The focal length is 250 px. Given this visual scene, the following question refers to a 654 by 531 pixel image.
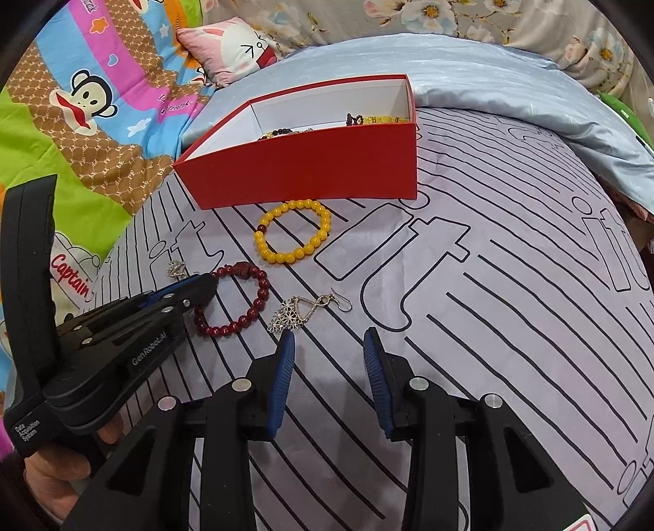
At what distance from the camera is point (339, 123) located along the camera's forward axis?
30.6cm

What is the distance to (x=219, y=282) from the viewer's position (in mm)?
189

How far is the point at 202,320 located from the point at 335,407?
11.5cm

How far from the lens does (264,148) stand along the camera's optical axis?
0.175m

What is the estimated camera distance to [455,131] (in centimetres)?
23.8

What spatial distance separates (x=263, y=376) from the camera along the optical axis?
84mm

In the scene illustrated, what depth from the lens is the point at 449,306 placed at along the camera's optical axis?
5.32 inches

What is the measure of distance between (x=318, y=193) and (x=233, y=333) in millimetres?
130

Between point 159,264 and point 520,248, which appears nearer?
point 520,248

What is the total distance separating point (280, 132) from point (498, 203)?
0.303 metres

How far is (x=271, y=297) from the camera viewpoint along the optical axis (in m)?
0.169

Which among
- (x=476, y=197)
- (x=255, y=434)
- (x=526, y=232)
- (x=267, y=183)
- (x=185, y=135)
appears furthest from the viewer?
(x=185, y=135)

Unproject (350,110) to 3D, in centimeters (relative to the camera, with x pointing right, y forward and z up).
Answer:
(3.1, 29.1, 22.4)

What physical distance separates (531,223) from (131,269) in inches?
15.90

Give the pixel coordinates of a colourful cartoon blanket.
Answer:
(81, 106)

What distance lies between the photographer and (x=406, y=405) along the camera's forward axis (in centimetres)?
7.0

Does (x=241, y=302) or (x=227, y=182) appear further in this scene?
(x=227, y=182)

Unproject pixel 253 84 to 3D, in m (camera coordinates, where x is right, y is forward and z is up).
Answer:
(-0.201, 0.519, 0.514)
